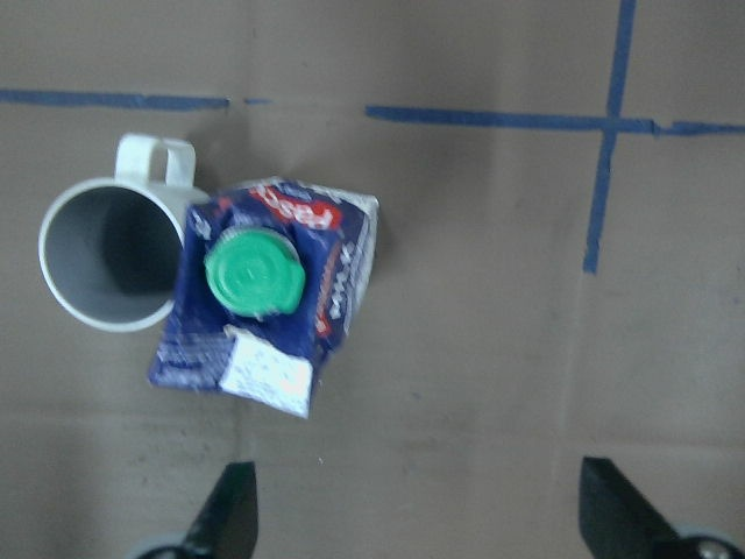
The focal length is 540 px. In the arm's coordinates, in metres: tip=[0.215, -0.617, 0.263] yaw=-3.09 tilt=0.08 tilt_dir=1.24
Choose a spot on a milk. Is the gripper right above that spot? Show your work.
Milk: pixel (269, 291)
Going straight down, the gripper lands at: (401, 299)
Error right in the image ≈ -0.058 m
Error up in the image ≈ 0.043 m
Image right, in the arm's axes = (cos(yaw), sin(yaw)) = (cos(-3.09), sin(-3.09)) = (-0.999, -0.052)
Image up, in the arm's axes = (-sin(yaw), cos(yaw)) = (0.052, -0.999)
Move = error right × image right + error up × image up = -0.058 × (-0.999, -0.052) + 0.043 × (0.052, -0.999) = (0.060, -0.040) m
Goal = tip + move = (0.215, -0.617) + (0.060, -0.040) = (0.275, -0.657) m
Distance to move = √(0.060² + (-0.040)²) = 0.072 m
Lined up (within 0.02 m)? 0.072 ≥ 0.02, so no
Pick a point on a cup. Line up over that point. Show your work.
Cup: pixel (105, 255)
Going straight down, the gripper lands at: (401, 299)
Error right in the image ≈ -0.188 m
Error up in the image ≈ 0.045 m
Image right, in the arm's axes = (cos(yaw), sin(yaw)) = (cos(-3.09), sin(-3.09)) = (-0.999, -0.052)
Image up, in the arm's axes = (-sin(yaw), cos(yaw)) = (0.052, -0.999)
Move = error right × image right + error up × image up = -0.188 × (-0.999, -0.052) + 0.045 × (0.052, -0.999) = (0.190, -0.035) m
Goal = tip + move = (0.215, -0.617) + (0.190, -0.035) = (0.405, -0.652) m
Distance to move = √(0.190² + (-0.035)²) = 0.193 m
Already lined up (within 0.02 m)? 0.193 ≥ 0.02, so no
